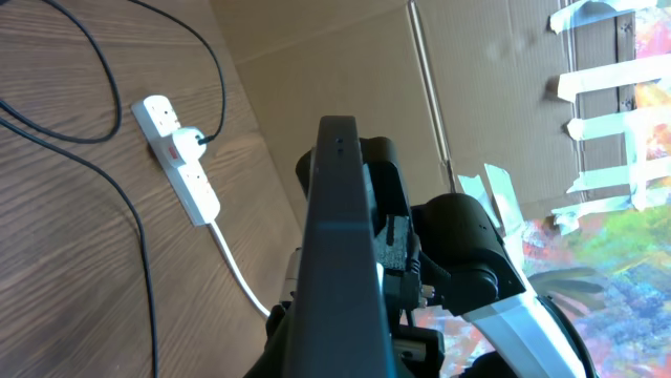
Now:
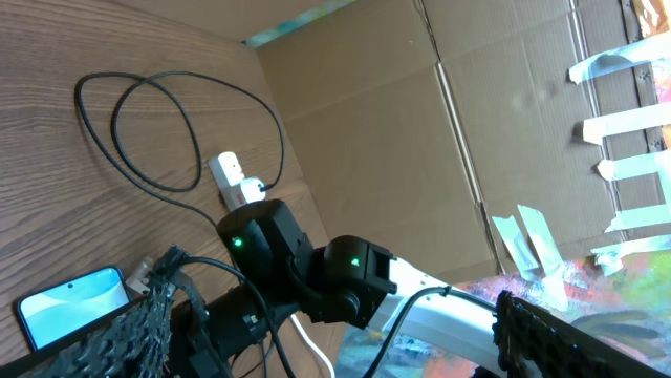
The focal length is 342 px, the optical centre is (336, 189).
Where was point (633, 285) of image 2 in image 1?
[586, 243]
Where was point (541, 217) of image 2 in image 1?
[507, 177]
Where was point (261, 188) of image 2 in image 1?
[200, 140]
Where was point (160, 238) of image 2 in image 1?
[60, 202]
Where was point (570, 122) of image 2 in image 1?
[545, 76]
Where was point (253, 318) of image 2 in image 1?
moved
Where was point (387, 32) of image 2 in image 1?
out of view
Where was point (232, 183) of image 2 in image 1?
[163, 133]
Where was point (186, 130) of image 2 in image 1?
[97, 65]
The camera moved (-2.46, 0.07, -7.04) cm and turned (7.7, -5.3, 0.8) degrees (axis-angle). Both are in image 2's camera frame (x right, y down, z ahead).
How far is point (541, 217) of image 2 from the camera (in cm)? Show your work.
Same point in image 1: (507, 177)
Lens distortion: small
Without the rotation = (507, 177) rotated by (-7.7, 5.3, -0.8) degrees = (550, 221)
Parallax in x = 550 - 541 = 9 px, too small to triangulate
Depth ≈ 88.4 cm
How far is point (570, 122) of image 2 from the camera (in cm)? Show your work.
Same point in image 1: (545, 76)
Lens distortion: small
Without the rotation = (545, 76) rotated by (-7.7, 5.3, -0.8) degrees = (581, 117)
Parallax in x = 581 - 570 = 11 px
Pixels from centre = 581 - 336 = 245 px
Depth = (focal length · move right - pixels from centre · move ahead) / parallax = (342 · (-2.46) - 245 · (-7.04)) / 11 = (-841.32 - (-1724.8)) / 11 = 883.48 / 11 = 80.3 cm
